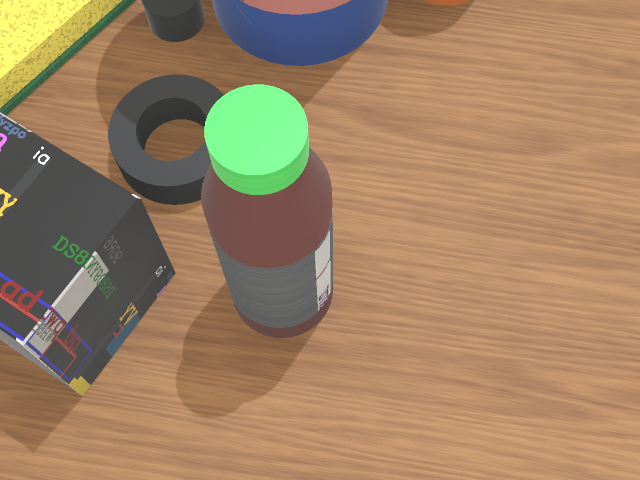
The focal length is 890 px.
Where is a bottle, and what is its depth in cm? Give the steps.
Position in the image: (269, 210)
Edge pixels: (203, 211), (332, 211)
Size in pixels = 332 - 203 = 129 px
Physical size ~ 4.2 cm
Distance = focal length * physical size / size in pixels = 890 * 4.2 / 129 = 29.0 cm
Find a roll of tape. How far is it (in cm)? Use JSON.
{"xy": [148, 116], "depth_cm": 40.5}
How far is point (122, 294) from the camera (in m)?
0.349
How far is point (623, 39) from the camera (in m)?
0.432
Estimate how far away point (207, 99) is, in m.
0.401
